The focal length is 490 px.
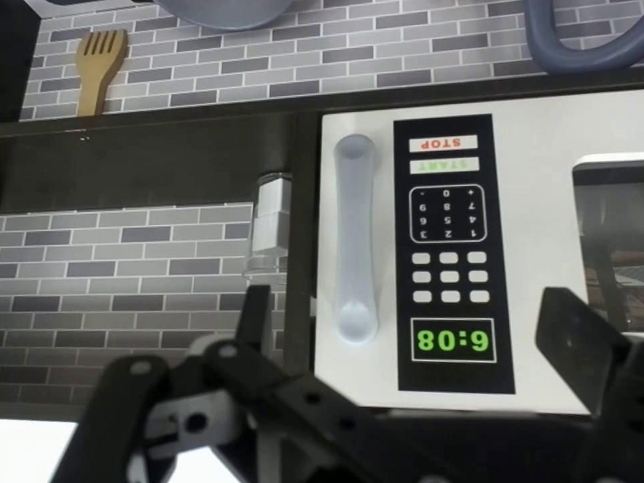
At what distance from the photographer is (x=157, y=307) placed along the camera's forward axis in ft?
1.24

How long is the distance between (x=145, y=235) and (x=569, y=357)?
1.094 feet

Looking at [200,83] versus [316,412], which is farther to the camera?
[200,83]

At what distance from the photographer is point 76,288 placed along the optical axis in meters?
0.40

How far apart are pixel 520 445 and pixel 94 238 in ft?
1.27

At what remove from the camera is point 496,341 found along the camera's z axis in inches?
8.35

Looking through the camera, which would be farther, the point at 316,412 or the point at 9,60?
the point at 9,60

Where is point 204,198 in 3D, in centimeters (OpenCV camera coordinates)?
(-9.1, -3.3, 38.0)

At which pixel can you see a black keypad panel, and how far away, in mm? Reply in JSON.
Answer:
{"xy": [449, 255], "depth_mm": 228}

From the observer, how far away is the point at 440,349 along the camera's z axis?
0.21 metres

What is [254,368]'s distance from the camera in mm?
108

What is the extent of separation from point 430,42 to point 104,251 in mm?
313

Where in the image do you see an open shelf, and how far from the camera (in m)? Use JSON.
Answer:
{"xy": [155, 160], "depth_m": 0.316}

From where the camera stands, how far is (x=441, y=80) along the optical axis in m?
0.39

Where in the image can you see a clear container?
(270, 228)

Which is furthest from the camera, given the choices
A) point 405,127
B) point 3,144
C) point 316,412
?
point 3,144

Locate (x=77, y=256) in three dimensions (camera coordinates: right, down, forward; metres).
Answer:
(-0.201, 0.012, 0.402)

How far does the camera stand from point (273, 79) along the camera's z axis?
414 mm

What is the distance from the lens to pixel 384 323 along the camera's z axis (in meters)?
0.22

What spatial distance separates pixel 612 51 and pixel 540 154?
95 mm

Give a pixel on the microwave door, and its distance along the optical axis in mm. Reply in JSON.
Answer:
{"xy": [540, 221], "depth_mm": 224}
